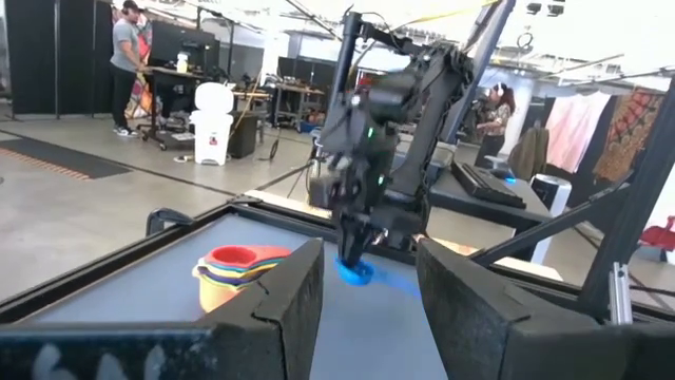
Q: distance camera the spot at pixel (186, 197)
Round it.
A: approximately 3.1 meters
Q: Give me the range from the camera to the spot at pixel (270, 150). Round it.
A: approximately 5.2 meters
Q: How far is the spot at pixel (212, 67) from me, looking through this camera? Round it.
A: approximately 4.4 meters
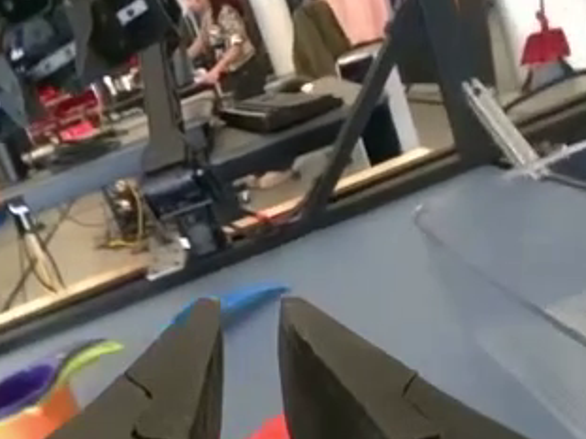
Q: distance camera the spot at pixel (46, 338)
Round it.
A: approximately 0.7 meters
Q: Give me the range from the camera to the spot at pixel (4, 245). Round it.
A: approximately 4.9 meters
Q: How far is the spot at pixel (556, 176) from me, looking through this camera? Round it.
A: approximately 0.7 meters
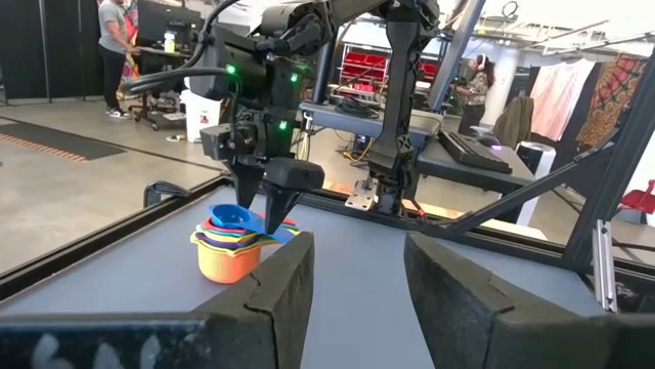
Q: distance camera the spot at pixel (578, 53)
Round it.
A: approximately 4.0 meters
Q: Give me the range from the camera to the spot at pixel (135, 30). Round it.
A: approximately 4.0 meters
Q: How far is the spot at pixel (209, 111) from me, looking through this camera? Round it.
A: approximately 3.9 meters
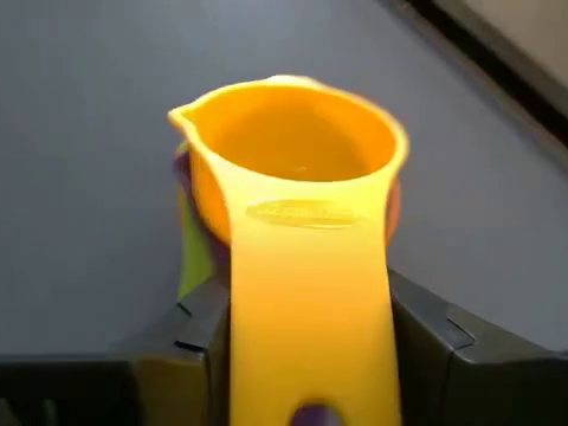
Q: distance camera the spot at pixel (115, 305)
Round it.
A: approximately 0.2 meters
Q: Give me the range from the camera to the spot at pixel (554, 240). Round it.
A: approximately 0.2 meters
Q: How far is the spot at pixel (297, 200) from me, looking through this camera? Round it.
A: approximately 0.1 meters
